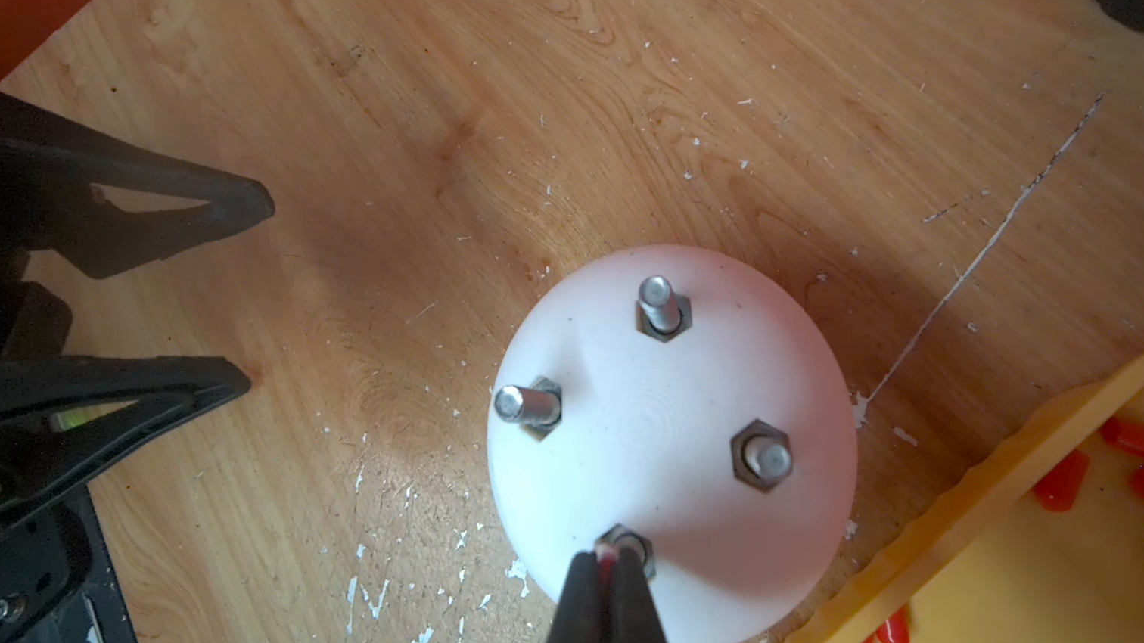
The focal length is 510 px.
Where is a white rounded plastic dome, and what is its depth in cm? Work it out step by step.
Pixel: (634, 458)
Opposite edges: (501, 367), (846, 518)
Apparent size = √((846 − 501)² + (518 − 367)²) = 377 px
Physical size ≈ 9.7 cm
Distance = focal length × physical size ÷ apparent size = 510 × 9.7 ÷ 377 = 13.1 cm
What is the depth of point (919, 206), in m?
0.24
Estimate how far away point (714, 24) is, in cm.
28.0
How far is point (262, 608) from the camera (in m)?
0.25
